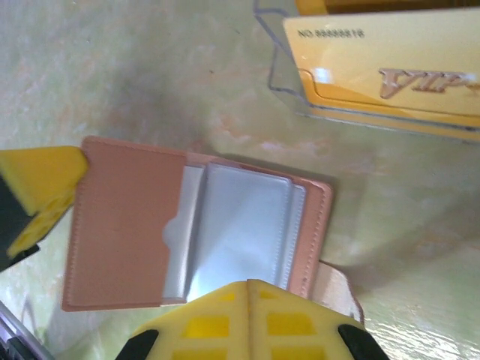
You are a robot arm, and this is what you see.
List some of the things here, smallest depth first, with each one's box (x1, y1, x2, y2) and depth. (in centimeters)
1. yellow VIP card: [284, 8, 480, 128]; 9.8 cm
2. brown leather card wallet: [62, 136, 332, 311]; 17.1 cm

